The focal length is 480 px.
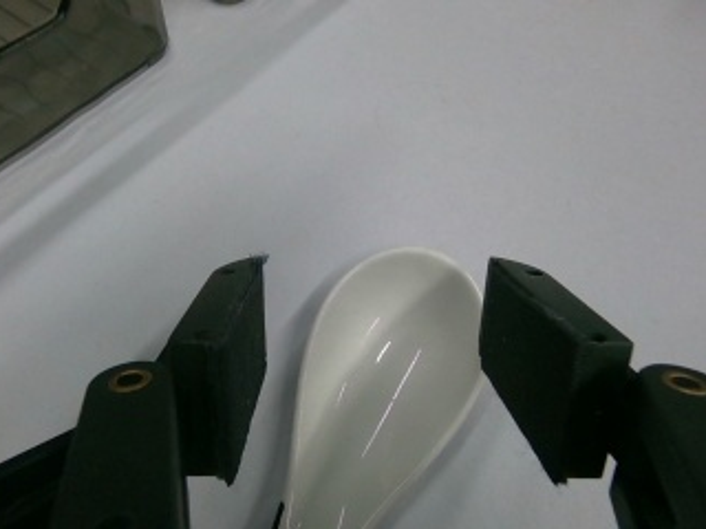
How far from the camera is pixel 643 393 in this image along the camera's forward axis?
0.210 ft

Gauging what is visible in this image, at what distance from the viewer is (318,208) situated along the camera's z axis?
153 mm

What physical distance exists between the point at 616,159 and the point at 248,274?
152 mm

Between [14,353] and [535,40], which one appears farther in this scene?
[535,40]

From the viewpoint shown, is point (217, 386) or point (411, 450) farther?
point (411, 450)

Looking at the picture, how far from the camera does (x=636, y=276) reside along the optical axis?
157 millimetres

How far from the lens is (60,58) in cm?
13.8

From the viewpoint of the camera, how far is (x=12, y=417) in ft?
0.374

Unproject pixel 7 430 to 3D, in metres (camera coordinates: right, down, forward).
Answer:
(-0.084, 0.041, 0.113)

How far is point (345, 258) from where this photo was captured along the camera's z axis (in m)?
0.146

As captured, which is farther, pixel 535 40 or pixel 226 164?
pixel 535 40

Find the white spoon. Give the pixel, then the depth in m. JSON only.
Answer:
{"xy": [384, 373], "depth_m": 0.116}

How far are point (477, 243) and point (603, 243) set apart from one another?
0.142ft

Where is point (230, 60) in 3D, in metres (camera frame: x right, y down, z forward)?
(-0.046, -0.077, 0.179)

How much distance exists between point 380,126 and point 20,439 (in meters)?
0.143

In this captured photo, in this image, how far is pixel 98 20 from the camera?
0.467 feet

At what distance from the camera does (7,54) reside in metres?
0.124

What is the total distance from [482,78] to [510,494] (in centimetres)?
14.9
